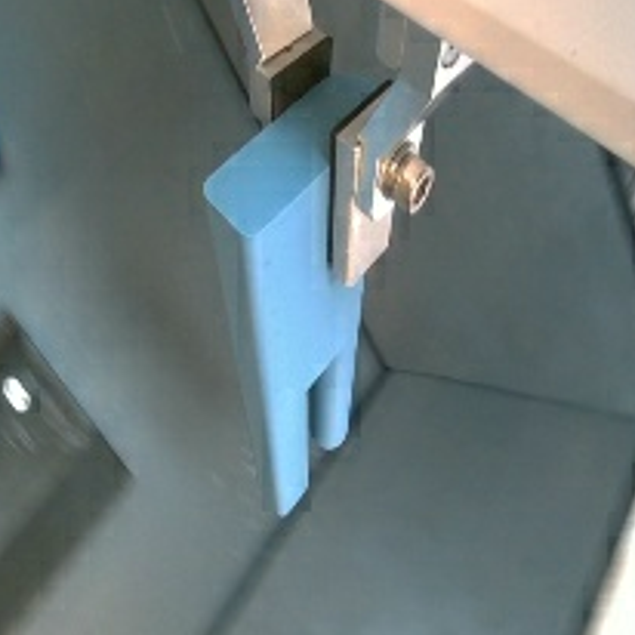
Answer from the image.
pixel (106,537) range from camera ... 32.4 cm
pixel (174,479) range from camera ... 34.9 cm
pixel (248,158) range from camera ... 13.3 cm
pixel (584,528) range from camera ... 38.7 cm
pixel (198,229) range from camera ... 36.2 cm
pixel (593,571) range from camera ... 37.5 cm
